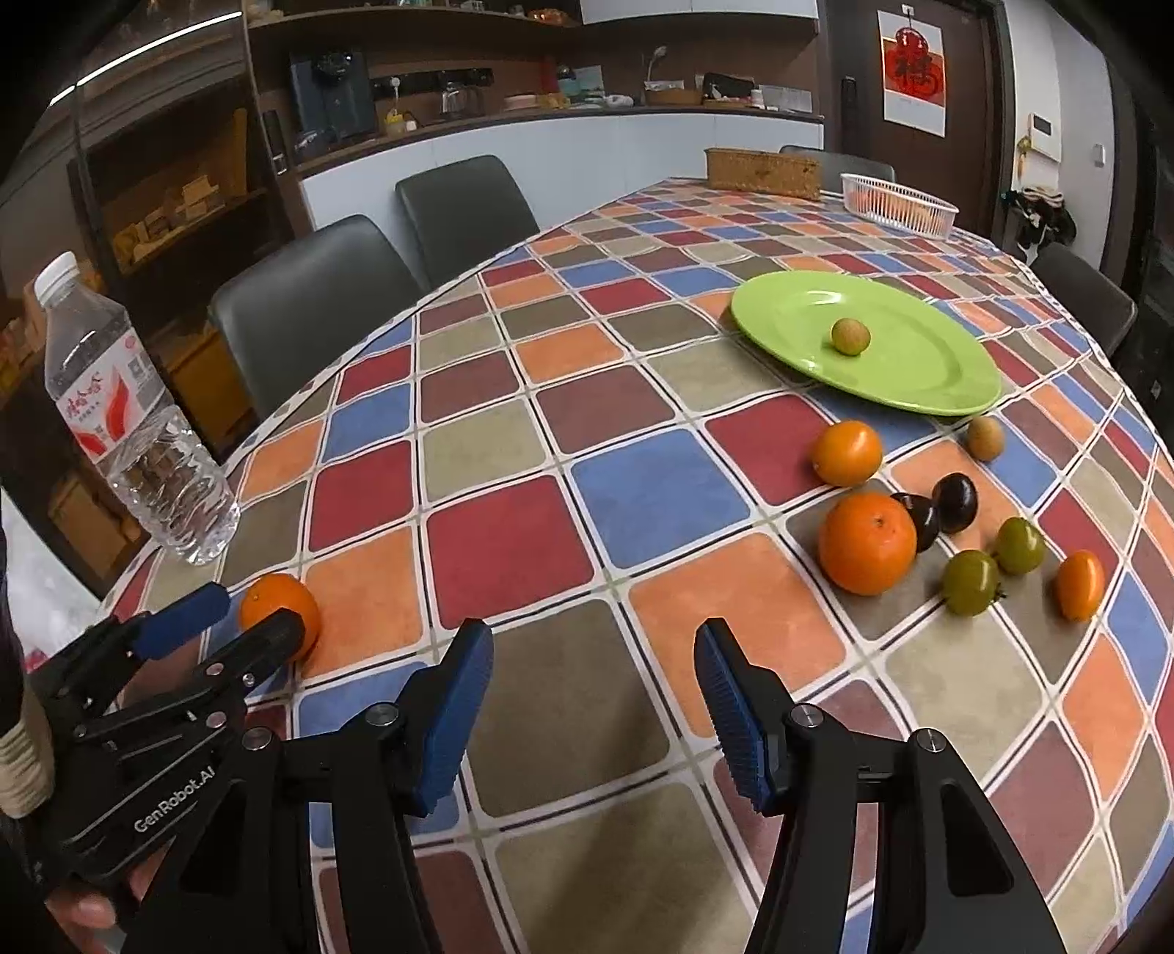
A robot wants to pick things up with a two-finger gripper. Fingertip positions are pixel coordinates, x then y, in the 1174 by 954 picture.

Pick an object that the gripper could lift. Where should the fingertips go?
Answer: [[795, 481], [885, 457]]

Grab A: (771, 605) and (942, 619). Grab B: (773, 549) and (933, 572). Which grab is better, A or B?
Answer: B

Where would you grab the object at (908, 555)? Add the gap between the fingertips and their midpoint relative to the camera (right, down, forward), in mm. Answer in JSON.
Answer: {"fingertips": [[796, 523], [918, 600]], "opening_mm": 61, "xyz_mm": [104, 22, 156]}

